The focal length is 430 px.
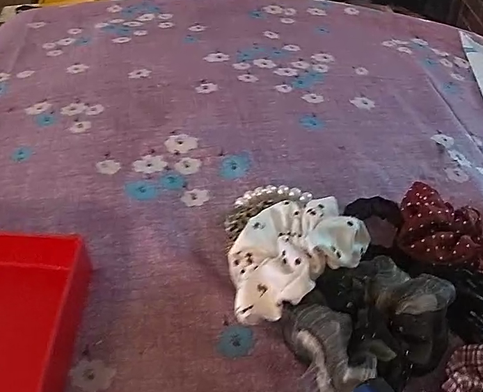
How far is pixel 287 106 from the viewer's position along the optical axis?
42.4cm

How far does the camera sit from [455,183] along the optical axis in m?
0.36

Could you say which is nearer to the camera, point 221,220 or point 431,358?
point 431,358

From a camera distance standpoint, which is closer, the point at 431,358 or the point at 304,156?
the point at 431,358

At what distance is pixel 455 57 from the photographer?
55.4 centimetres

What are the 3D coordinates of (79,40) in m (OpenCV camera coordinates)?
(-0.211, -0.221, 0.531)

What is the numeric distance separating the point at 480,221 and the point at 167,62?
0.37 meters

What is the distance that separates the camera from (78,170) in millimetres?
345

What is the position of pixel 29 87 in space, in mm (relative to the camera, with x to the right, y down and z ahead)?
(-240, -135, 445)

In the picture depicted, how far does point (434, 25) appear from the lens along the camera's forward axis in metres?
0.63

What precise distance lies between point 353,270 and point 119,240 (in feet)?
0.53

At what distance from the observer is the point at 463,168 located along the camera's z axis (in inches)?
14.82

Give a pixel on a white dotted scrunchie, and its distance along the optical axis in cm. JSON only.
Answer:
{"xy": [287, 252], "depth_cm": 22.2}

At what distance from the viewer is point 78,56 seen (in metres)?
0.49

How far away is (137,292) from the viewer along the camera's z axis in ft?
0.87

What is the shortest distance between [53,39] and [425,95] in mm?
492

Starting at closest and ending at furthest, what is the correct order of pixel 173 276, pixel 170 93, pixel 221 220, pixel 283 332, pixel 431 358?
pixel 431 358 < pixel 283 332 < pixel 173 276 < pixel 221 220 < pixel 170 93

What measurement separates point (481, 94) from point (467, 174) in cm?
19.8
